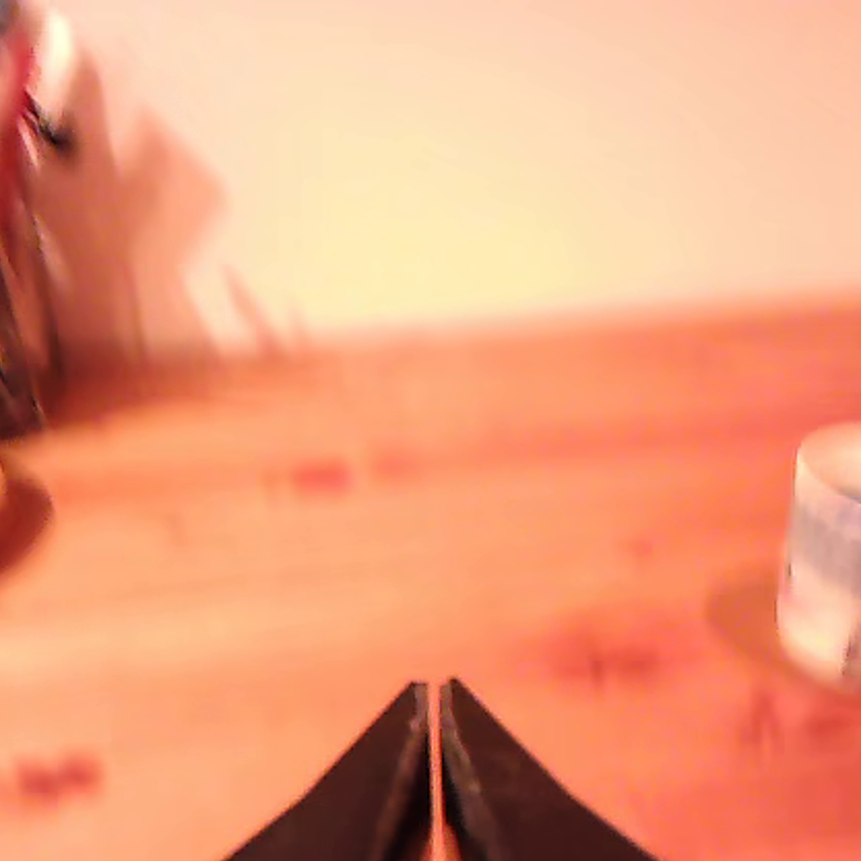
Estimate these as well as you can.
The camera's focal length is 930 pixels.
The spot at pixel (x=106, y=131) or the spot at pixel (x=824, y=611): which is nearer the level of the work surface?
The one that's lower is the spot at pixel (x=824, y=611).
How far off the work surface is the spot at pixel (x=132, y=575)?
Measured up from the work surface, the spot at pixel (x=132, y=575) is at 0.0 in.
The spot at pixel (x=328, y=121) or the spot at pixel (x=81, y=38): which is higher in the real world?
Of the spot at pixel (x=328, y=121) and the spot at pixel (x=81, y=38), the spot at pixel (x=81, y=38) is higher.
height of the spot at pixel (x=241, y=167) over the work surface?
Relative to the work surface, the height of the spot at pixel (x=241, y=167) is 6.0 in.
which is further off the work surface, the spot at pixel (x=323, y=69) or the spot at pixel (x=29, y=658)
Of the spot at pixel (x=323, y=69) and the spot at pixel (x=29, y=658), the spot at pixel (x=323, y=69) is higher.
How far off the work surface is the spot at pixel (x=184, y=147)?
Relative to the work surface, the height of the spot at pixel (x=184, y=147) is 6.6 in.
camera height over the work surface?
The lens's height over the work surface is 11.8 in.
